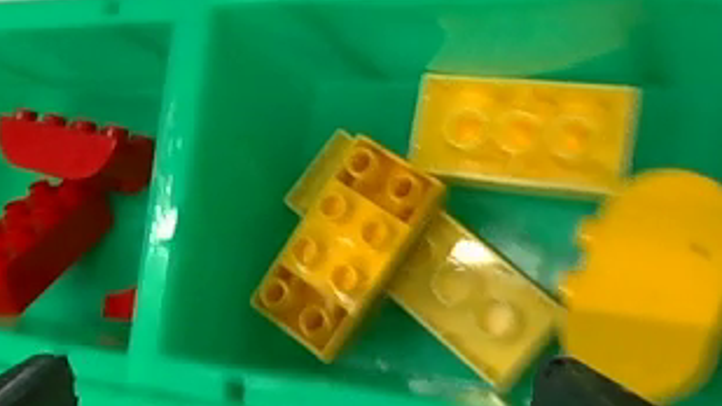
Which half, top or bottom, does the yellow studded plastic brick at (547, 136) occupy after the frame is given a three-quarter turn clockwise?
top
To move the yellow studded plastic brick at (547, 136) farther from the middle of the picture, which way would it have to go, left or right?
right
